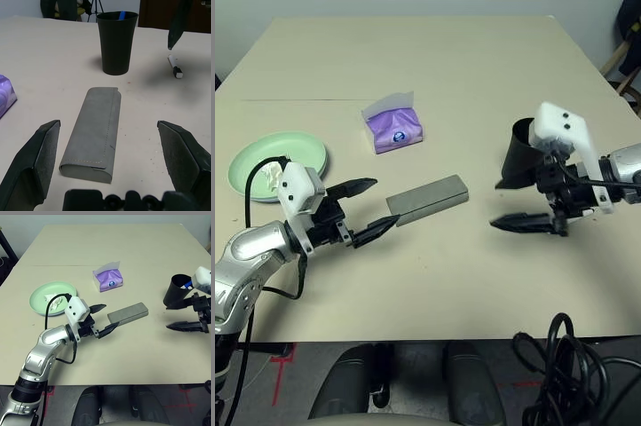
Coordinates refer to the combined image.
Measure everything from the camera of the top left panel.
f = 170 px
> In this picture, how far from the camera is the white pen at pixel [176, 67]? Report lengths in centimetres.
38.1 centimetres
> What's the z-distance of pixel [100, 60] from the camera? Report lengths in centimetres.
44.1 centimetres
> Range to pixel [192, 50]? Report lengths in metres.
0.474 metres
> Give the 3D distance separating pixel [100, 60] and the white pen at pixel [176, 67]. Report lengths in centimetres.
17.7 centimetres
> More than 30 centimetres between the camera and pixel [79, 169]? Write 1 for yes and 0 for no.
0
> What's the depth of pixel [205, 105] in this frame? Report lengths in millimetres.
291 millimetres
